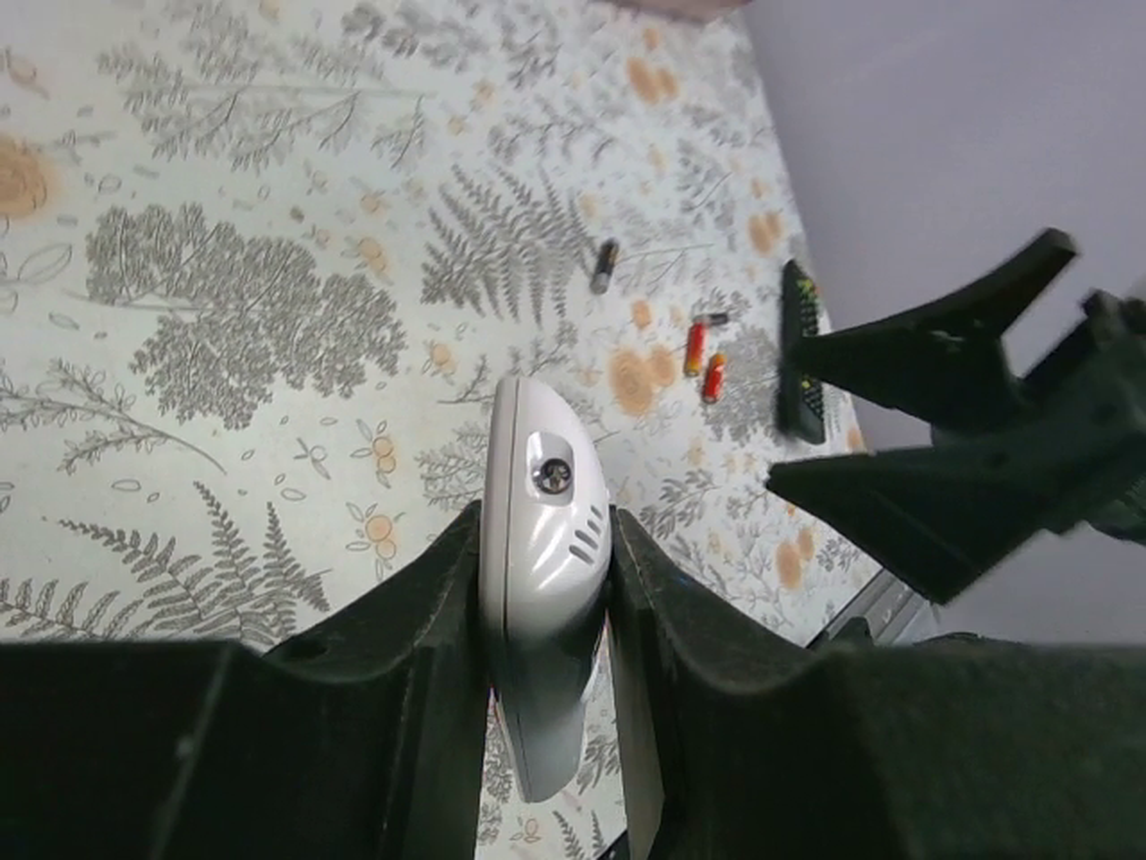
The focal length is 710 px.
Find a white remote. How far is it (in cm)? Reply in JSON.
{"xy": [539, 611], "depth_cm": 10.3}
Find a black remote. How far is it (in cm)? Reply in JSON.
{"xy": [801, 402], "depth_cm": 59.1}
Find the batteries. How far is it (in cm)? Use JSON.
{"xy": [693, 346], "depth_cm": 51.8}
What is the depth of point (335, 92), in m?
0.336
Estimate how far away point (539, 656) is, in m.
0.110
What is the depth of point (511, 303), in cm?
39.4
